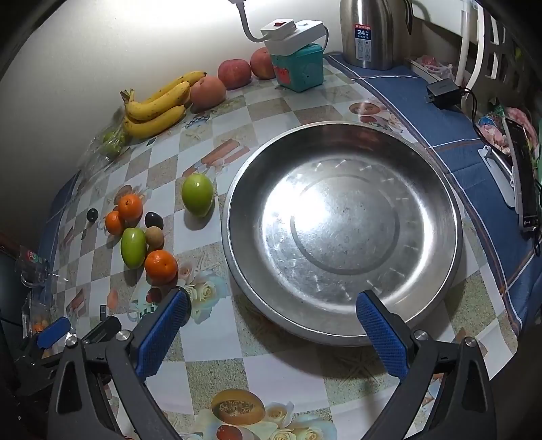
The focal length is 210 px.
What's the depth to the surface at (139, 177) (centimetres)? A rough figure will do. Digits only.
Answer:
32
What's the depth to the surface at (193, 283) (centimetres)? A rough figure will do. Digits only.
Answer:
20
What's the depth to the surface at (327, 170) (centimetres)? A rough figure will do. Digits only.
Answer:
23
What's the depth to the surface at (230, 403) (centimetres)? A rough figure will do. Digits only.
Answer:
13
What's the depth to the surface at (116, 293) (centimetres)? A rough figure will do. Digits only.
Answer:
22
